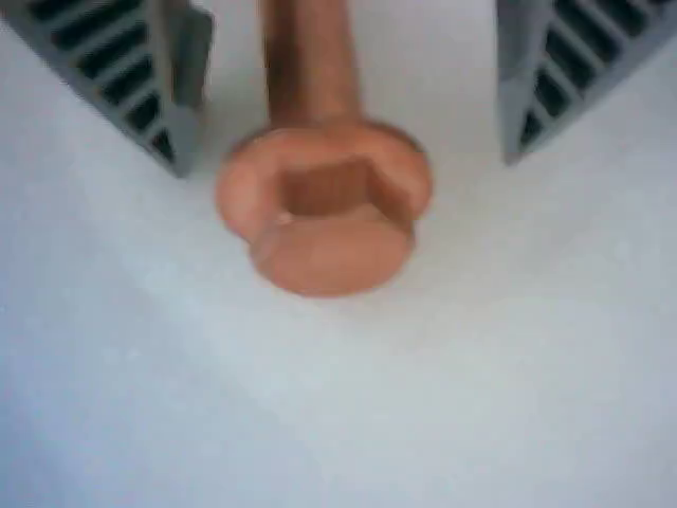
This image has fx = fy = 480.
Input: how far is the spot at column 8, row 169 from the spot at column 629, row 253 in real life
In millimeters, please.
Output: My estimate is 161 millimeters.
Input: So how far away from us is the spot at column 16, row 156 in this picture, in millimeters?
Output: Approximately 121 millimeters.
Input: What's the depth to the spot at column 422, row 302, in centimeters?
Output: 13.3 centimeters, roughly.
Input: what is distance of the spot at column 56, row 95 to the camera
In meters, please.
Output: Maybe 0.113 meters.
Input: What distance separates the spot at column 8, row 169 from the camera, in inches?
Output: Maybe 4.8 inches.
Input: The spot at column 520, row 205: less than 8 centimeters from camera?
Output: no
